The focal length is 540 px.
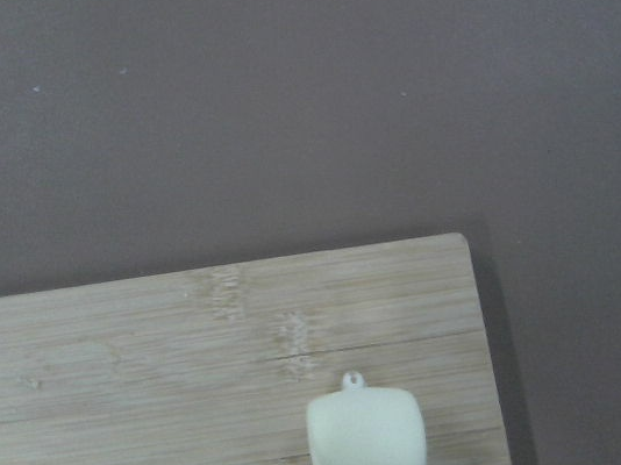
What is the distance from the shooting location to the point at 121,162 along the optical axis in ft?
0.715

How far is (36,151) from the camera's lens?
0.221 m

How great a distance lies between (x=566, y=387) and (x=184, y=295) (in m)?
0.138

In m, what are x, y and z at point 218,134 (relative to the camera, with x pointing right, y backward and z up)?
(-0.037, -0.217, 0.039)

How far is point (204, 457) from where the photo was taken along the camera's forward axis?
0.177 m

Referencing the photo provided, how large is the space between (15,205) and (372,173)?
0.462 ft

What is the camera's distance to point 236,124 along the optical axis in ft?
0.712

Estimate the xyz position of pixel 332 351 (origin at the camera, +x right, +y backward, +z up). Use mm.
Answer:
(7, -180, -39)

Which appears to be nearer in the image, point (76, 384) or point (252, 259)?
point (76, 384)

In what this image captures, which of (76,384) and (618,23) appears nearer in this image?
(76,384)

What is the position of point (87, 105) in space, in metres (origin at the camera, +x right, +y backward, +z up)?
(-0.091, -0.224, 0.052)

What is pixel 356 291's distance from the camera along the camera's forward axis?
184mm

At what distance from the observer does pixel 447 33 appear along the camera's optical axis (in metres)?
0.218

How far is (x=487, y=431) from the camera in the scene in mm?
173

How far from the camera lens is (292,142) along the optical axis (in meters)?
0.214

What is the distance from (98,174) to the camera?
218 mm

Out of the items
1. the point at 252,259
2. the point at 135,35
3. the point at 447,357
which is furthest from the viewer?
the point at 135,35

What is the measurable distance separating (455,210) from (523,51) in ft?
0.240

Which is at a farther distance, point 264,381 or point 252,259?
point 252,259

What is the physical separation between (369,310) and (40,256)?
0.421 feet

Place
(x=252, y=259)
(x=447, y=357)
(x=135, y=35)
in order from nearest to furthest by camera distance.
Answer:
(x=447, y=357), (x=252, y=259), (x=135, y=35)

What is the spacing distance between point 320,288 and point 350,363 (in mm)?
26

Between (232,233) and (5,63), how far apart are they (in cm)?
12.3
